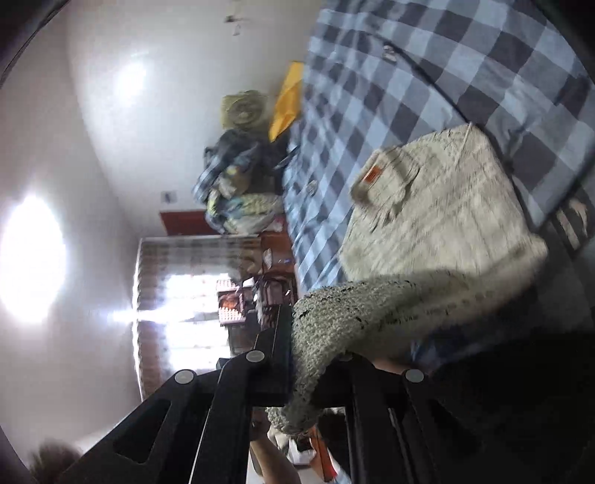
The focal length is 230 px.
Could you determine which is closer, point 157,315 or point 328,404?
point 328,404

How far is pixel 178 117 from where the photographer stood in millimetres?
1795

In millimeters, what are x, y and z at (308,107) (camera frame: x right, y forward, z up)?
(46, 832, 613)

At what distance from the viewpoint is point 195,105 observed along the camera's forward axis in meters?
1.745

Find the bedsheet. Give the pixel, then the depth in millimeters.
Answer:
[391, 75], 390 millimeters

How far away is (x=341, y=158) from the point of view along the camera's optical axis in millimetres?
664

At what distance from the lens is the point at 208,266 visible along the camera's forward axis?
145.18 inches

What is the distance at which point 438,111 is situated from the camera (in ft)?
0.965

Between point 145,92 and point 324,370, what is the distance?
2.489 m

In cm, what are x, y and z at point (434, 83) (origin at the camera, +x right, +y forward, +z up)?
(25.9, 28.7, 31.9)

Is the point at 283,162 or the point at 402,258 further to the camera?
the point at 283,162

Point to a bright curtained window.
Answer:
(185,294)

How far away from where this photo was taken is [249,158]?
1.816 metres

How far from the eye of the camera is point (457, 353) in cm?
27.7

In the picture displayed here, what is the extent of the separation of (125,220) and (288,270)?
2.657 m

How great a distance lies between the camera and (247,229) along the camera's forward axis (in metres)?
2.065

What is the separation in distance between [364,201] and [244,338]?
2.988 m

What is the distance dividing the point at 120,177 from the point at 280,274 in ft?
7.990

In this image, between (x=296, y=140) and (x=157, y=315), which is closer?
(x=296, y=140)
